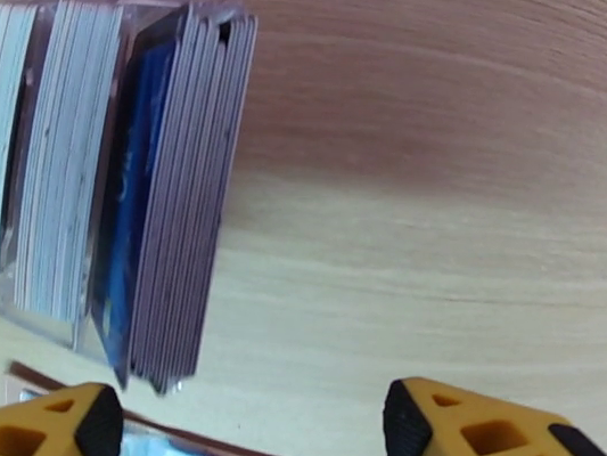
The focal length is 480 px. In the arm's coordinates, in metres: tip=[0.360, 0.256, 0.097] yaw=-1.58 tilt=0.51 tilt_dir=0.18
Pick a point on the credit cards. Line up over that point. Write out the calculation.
Credit cards: pixel (66, 154)
Going straight down, the gripper lands at: (278, 302)
Offset right in the picture ≈ -0.050 m
Offset up in the picture ≈ 0.054 m
Picture right, in the arm's axes = (cos(yaw), sin(yaw)) = (cos(-1.58), sin(-1.58)) = (-0.009, -1.000)
Picture up, in the arm's axes = (-sin(yaw), cos(yaw)) = (1.000, -0.009)
Move = offset right · picture right + offset up · picture up = -0.050 · (-0.009, -1.000) + 0.054 · (1.000, -0.009) = (0.054, 0.050) m
Goal = tip + move = (0.360, 0.256) + (0.054, 0.050) = (0.414, 0.306) m
Length of the move = √(0.054² + 0.050²) = 0.074 m
Lined up to begin with (within 0.02 m)? 0.074 ≥ 0.02, so no
